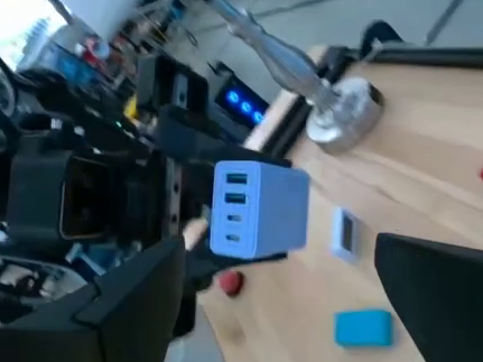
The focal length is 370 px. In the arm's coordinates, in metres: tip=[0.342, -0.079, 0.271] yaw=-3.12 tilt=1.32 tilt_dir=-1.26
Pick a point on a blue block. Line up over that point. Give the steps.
Blue block: at (362, 326)
Spot straight below the gripper: right of the picture
Error right in the picture ≈ -0.142 m
Error up in the picture ≈ 0.117 m
Picture right, in the arm's axes = (cos(yaw), sin(yaw)) = (cos(-3.12), sin(-3.12)) = (-1.000, -0.022)
Picture up, in the arm's axes = (-sin(yaw), cos(yaw)) = (0.022, -1.000)
Move = error right × picture right + error up × picture up = -0.142 × (-1.000, -0.022) + 0.117 × (0.022, -1.000) = (0.145, -0.114) m
Goal = tip + move = (0.342, -0.079) + (0.145, -0.114) = (0.487, -0.193) m
Length of the move = √(0.145² + (-0.114)²) = 0.184 m
Lined up already (within 0.02 m)? 0.184 ≥ 0.02, so no
